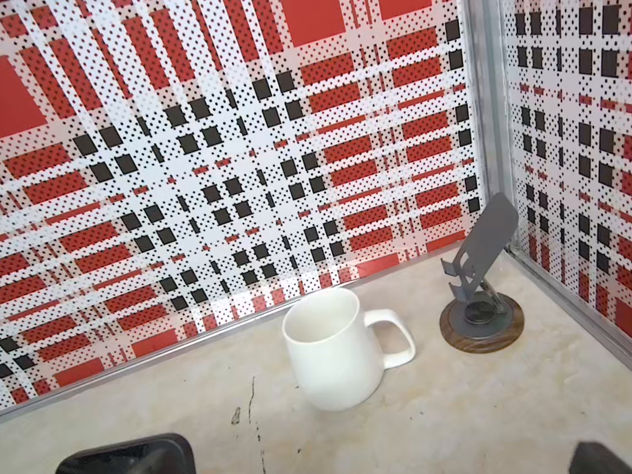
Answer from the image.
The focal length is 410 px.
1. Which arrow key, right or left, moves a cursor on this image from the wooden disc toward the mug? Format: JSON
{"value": "left"}
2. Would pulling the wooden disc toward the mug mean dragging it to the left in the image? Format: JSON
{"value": "yes"}
